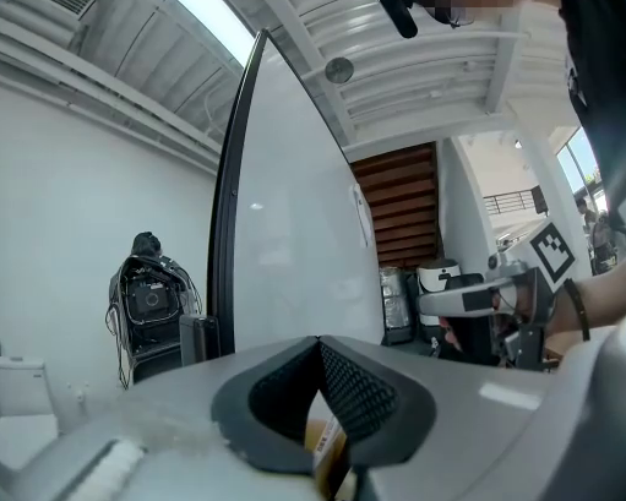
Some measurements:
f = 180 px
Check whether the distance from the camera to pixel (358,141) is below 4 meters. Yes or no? Yes
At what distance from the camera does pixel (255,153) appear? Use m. 0.204
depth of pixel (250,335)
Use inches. 6.5
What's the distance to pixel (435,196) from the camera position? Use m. 2.211
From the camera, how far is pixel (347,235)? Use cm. 57.5
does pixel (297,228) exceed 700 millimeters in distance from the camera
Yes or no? No
